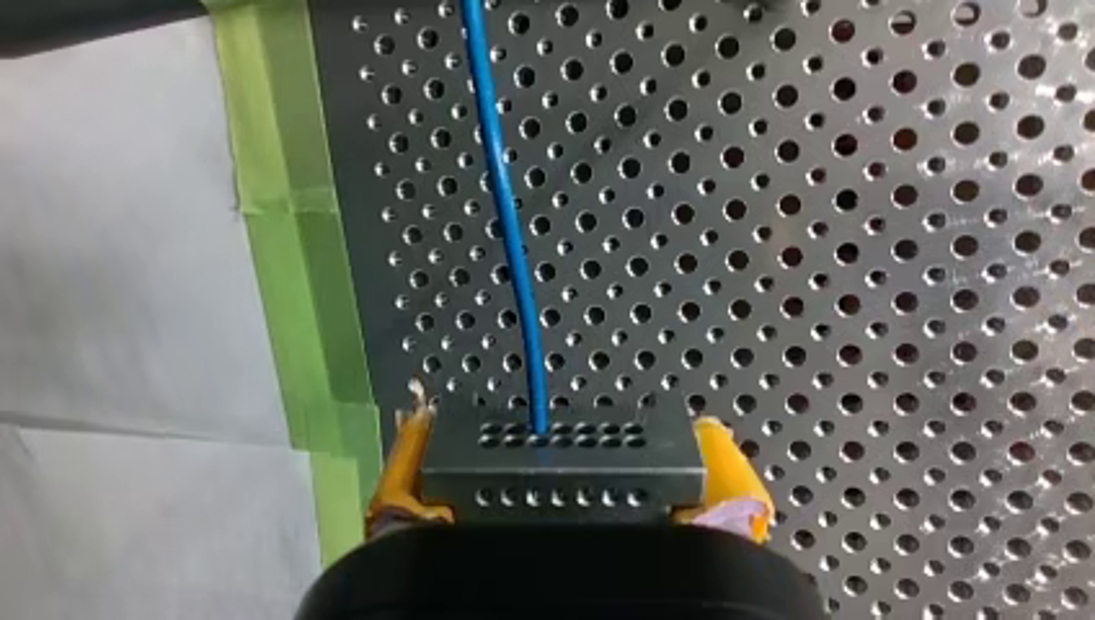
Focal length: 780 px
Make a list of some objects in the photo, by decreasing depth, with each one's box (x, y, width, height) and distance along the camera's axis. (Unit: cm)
1. white paper sheet: [0, 426, 320, 194]; 46.0 cm
2. white paper sheet: [0, 21, 287, 423]; 40.3 cm
3. green masking tape: [207, 0, 175, 563]; 36.0 cm

